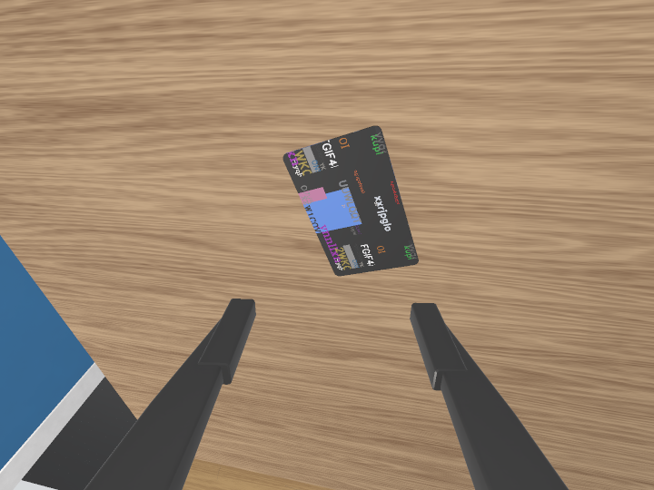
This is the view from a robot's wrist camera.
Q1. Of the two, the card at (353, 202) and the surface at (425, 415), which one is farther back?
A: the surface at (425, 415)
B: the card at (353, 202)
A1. A

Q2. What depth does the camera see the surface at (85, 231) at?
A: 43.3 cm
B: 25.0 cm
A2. B

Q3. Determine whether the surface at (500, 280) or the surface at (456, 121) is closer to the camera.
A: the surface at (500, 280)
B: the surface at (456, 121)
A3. B

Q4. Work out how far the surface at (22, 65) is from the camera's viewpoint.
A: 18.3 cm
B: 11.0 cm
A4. A

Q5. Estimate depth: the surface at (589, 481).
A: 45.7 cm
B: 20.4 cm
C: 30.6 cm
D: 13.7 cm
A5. C

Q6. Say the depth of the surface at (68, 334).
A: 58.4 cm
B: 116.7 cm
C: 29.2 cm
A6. A

